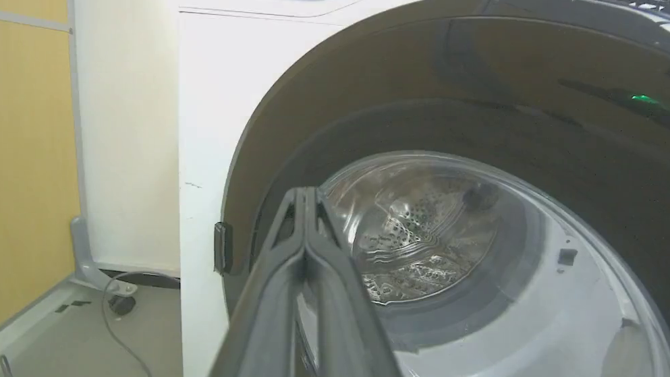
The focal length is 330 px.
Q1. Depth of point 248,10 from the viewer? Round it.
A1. That's 34 cm.

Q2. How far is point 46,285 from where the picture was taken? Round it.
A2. 85 cm.

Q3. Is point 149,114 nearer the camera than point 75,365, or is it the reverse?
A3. It's point 75,365.

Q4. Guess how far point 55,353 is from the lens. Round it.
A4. 77 cm or so.

